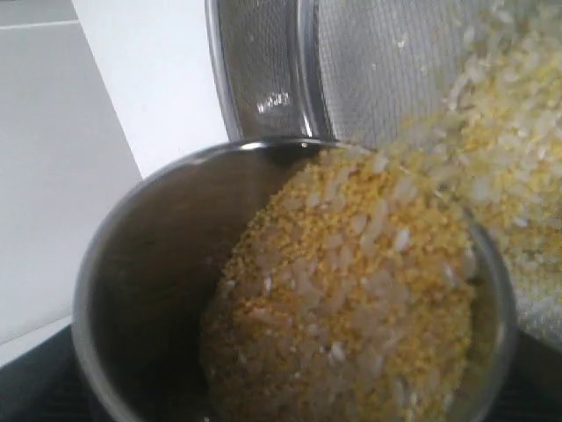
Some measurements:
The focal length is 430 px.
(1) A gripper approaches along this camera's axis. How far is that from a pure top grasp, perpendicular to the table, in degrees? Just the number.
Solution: 58
